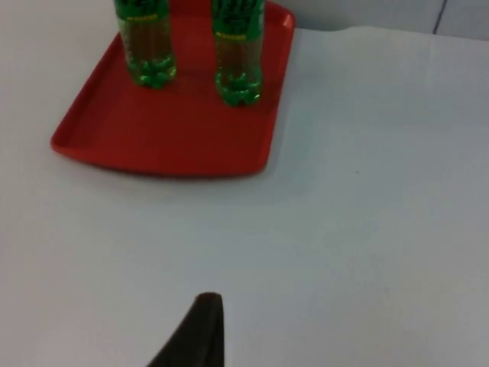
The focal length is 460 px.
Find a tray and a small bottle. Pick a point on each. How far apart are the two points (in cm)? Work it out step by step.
Tray: at (176, 130), depth ≈ 57.1 cm
Small bottle: at (237, 18), depth ≈ 50.5 cm
Difference in the image plane ≈ 13.4 cm
Depth difference = 57.1 − 50.5 = 6.6 cm
Straight-line distance = √(difference in the image plane² + depth difference²) = √(13.4² + 6.6²) = 14.9 cm
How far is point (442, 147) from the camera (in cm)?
54.5
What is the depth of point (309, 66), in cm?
65.6
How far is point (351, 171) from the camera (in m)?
0.52
